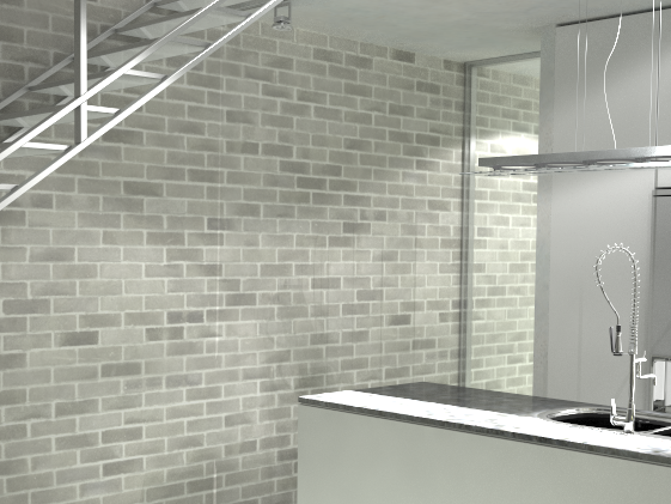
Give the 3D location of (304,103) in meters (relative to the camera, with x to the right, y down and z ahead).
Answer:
(-0.19, -0.90, 6.50)

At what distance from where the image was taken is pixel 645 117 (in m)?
5.82

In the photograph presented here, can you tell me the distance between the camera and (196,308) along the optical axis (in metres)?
5.95

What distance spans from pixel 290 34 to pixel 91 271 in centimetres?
195

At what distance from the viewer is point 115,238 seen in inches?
220

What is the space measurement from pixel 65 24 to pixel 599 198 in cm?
303

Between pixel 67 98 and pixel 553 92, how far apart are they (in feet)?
9.08

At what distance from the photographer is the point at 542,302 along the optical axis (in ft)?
20.6

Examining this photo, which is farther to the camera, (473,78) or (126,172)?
(473,78)

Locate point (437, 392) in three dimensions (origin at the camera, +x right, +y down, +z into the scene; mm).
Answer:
(504, 693, 5219)

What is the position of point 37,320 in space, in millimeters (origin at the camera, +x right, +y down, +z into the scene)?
(-1480, 340, 5274)

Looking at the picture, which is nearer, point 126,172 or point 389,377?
point 126,172

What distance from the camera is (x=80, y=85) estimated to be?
14.4 ft

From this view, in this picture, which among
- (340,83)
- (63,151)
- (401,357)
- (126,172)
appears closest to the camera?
(63,151)

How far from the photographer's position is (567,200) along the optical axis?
20.2 ft

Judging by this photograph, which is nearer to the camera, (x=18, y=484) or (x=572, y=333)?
(x=18, y=484)

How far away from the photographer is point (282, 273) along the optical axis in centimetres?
640

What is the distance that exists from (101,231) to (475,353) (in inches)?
120

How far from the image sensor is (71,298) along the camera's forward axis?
213 inches

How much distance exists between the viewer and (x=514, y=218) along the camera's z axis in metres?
7.23

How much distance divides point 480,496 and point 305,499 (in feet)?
3.47

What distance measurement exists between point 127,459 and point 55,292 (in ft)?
3.26

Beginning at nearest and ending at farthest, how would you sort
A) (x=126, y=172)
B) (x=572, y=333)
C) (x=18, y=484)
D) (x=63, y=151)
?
1. (x=63, y=151)
2. (x=18, y=484)
3. (x=126, y=172)
4. (x=572, y=333)
